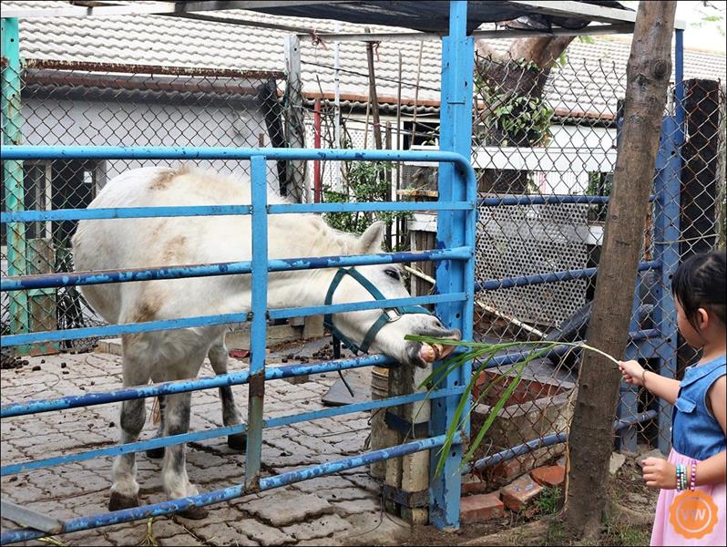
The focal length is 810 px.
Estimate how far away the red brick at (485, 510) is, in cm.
422.3
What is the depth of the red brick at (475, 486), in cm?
442.6
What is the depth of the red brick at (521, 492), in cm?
434.4
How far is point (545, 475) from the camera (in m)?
4.50
